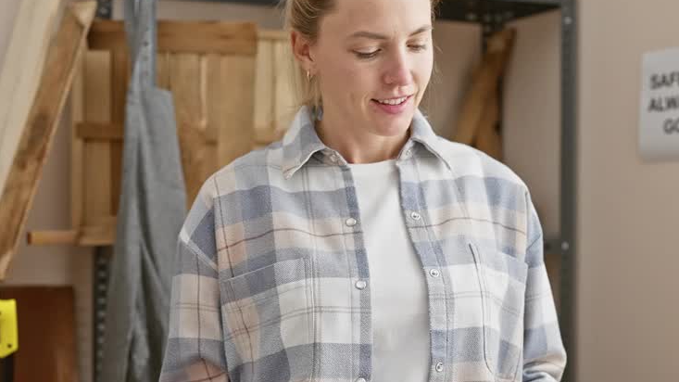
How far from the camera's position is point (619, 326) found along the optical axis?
2.83 meters

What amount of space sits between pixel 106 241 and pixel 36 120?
339 mm

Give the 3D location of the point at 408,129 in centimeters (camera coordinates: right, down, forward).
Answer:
(9, -8, 144)

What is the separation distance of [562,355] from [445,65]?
1.94 meters

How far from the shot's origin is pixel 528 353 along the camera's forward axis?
4.63 ft

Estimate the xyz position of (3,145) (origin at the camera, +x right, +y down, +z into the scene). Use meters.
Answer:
(-0.77, -0.10, 2.52)

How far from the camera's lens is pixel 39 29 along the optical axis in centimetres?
255

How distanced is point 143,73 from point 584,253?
1.28 m

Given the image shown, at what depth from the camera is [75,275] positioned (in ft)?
9.17

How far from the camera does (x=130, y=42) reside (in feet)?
8.37

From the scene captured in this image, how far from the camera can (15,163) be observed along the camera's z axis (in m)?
2.46

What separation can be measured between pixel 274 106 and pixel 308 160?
54.9 inches

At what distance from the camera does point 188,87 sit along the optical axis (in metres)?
2.68

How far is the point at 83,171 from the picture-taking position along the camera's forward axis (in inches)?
105

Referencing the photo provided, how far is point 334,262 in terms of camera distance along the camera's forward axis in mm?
1321

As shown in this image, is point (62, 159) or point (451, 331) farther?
point (62, 159)

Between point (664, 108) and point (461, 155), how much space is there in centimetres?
138

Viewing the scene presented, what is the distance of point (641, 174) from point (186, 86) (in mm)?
1157

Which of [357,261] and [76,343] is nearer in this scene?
[357,261]

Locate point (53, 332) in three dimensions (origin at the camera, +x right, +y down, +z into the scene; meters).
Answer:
(-0.70, 0.35, 2.68)

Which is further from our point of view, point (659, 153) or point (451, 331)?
point (659, 153)
